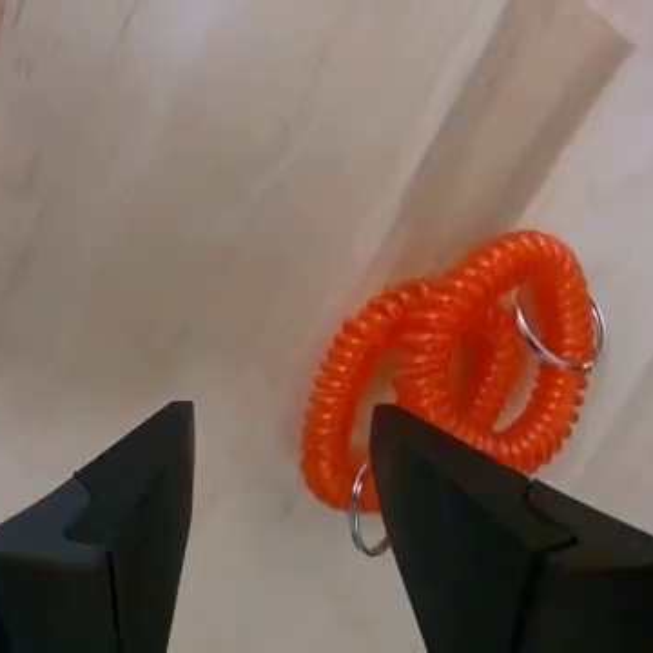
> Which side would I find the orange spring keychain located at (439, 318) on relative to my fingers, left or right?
The orange spring keychain located at (439, 318)? right.
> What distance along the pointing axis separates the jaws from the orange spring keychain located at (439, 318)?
0.011 m more.
